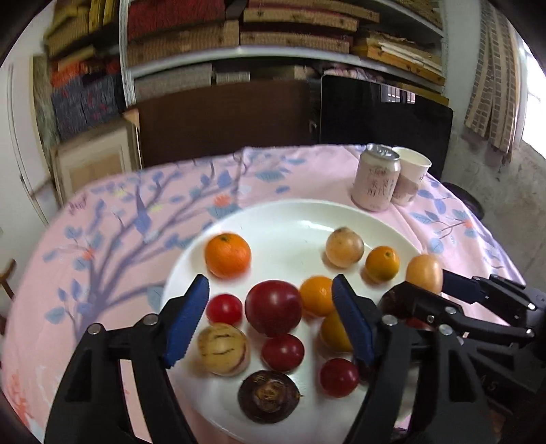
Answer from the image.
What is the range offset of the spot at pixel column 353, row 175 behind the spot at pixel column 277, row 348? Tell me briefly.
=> It's 0.248 metres deeper.
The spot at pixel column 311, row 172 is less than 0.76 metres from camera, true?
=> yes
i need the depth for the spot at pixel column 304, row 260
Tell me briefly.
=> Looks like 0.224 metres.
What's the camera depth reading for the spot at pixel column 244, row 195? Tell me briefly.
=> The camera is 0.318 metres from the spot at pixel column 244, row 195.
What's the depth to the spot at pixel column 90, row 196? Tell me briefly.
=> Its depth is about 0.337 metres.
